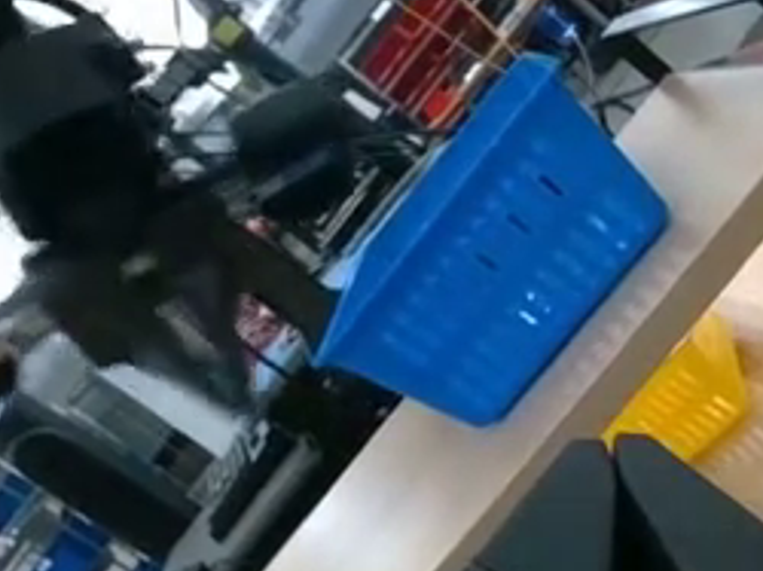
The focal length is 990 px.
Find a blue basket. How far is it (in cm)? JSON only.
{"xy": [511, 242], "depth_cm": 28.4}
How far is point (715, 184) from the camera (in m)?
0.284
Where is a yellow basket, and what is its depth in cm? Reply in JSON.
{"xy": [694, 398], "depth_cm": 51.1}
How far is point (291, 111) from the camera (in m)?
0.395
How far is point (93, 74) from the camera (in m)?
0.352
